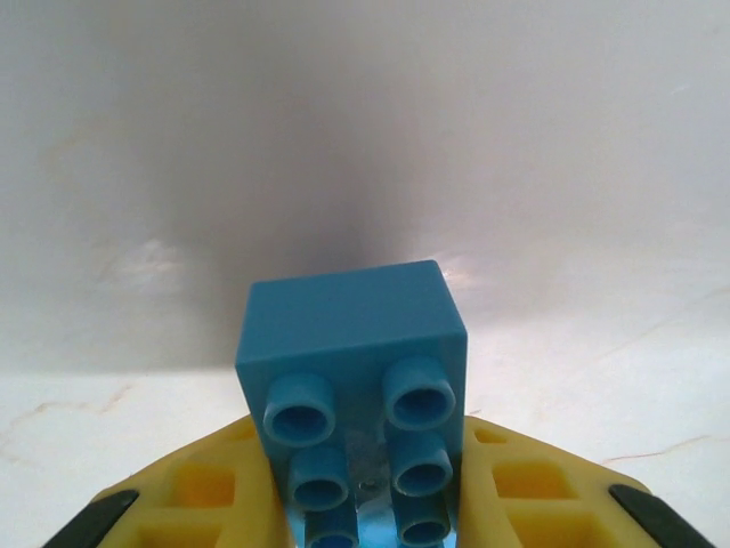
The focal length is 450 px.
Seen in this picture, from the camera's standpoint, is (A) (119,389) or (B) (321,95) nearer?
(B) (321,95)

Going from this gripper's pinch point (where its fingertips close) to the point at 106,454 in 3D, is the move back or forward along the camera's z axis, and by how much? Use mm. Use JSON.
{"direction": "forward", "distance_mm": 19}

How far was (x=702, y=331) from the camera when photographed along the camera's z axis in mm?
135

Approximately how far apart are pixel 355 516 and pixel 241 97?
0.254 feet

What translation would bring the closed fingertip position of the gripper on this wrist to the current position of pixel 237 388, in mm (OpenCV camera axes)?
(-33, -6, 17)

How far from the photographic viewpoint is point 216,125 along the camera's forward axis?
8.3cm

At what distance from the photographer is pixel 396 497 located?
0.253 feet

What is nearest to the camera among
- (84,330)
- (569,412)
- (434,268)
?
(434,268)

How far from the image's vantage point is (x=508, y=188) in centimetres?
10.0

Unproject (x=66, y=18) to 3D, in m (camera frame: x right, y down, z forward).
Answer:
(-0.048, -0.041, 0.071)

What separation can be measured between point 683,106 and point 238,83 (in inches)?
3.80

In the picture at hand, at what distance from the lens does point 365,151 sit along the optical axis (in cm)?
9.0

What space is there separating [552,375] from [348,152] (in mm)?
89

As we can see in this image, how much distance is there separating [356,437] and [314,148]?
5.4cm

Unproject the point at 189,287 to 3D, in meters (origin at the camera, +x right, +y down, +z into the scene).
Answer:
(-0.038, 0.003, 0.096)

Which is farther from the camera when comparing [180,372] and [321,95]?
[180,372]

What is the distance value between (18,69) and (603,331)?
0.475ft

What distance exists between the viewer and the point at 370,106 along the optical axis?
0.284 ft

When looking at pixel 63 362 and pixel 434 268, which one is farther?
pixel 63 362

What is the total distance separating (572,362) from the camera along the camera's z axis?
13.0 cm

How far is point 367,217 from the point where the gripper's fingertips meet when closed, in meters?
0.05

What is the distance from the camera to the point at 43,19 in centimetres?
7.1

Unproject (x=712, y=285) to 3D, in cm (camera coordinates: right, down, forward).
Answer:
(9.9, 0.4, 12.7)

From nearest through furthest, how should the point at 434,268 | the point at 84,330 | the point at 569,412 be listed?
1. the point at 434,268
2. the point at 84,330
3. the point at 569,412

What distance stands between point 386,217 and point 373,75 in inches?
1.13

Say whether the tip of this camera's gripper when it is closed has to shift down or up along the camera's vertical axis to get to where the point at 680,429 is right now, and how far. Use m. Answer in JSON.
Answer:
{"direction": "down", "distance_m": 0.020}

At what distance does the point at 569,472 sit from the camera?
2.61 inches
